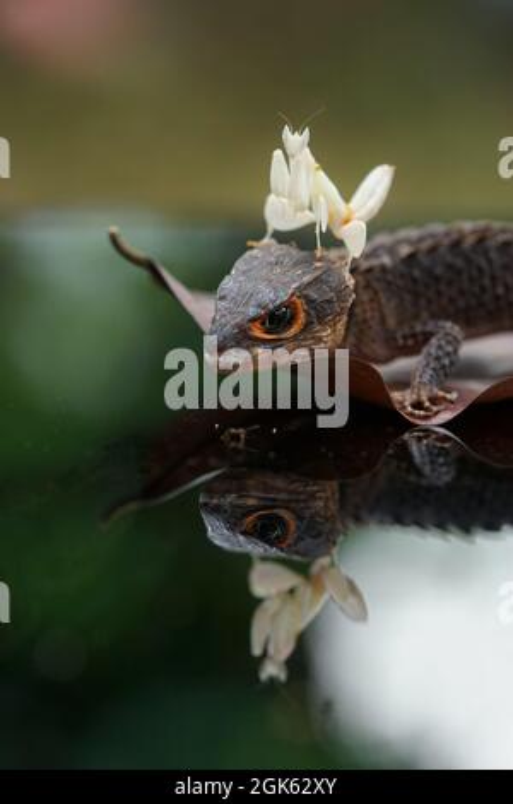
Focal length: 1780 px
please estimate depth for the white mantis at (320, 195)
roughly 29.3 cm
